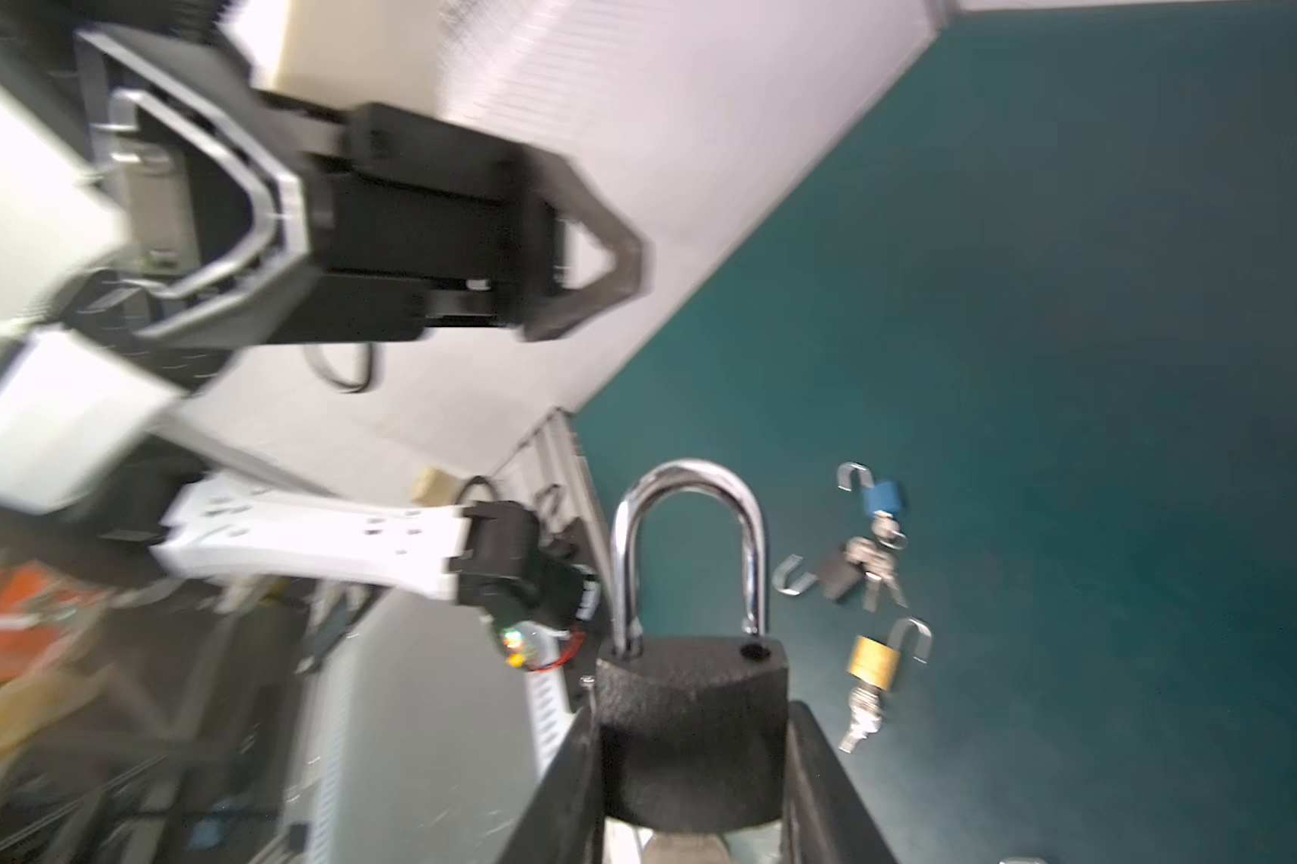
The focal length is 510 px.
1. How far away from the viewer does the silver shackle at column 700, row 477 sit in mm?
89 millimetres
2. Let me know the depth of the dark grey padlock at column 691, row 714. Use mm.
81 millimetres
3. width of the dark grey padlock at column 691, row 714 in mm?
31 millimetres
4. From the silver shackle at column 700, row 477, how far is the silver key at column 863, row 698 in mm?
311 millimetres
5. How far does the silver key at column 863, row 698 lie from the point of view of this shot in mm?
337 millimetres
